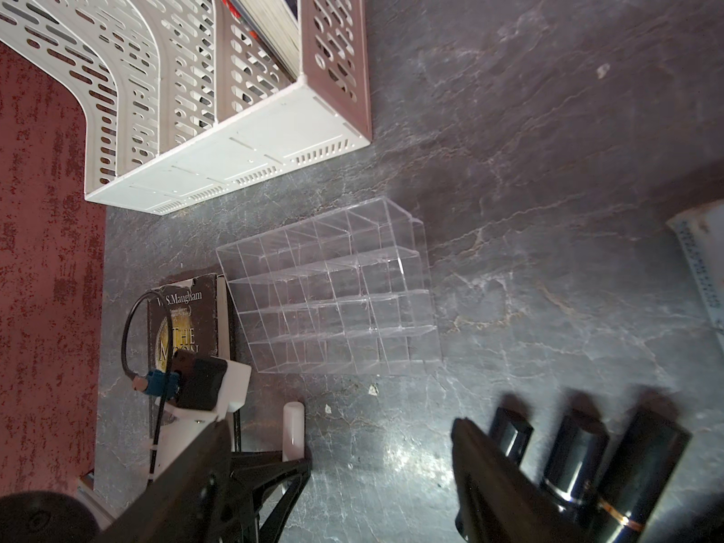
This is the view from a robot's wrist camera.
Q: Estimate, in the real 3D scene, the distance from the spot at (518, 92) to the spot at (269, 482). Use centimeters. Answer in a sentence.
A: The straight-line distance between the spot at (518, 92) and the spot at (269, 482) is 30 centimeters.
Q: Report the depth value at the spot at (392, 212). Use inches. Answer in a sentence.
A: Along the camera's viewing axis, the spot at (392, 212) is 9 inches out.
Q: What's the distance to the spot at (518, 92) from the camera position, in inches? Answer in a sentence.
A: In camera coordinates, the spot at (518, 92) has a depth of 8 inches.
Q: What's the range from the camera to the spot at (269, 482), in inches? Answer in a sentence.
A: The spot at (269, 482) sits 8 inches from the camera.
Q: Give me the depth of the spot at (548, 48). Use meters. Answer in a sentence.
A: Seen from the camera, the spot at (548, 48) lies at a depth of 0.20 meters.
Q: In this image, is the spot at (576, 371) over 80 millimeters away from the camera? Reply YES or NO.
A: YES
